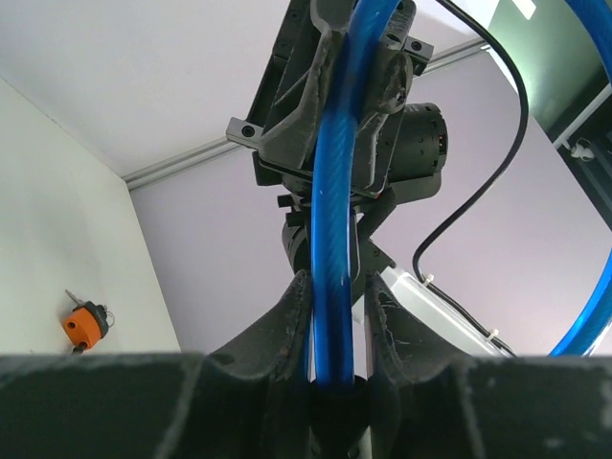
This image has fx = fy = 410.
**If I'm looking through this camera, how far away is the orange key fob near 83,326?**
456 mm

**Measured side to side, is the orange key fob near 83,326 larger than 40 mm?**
yep

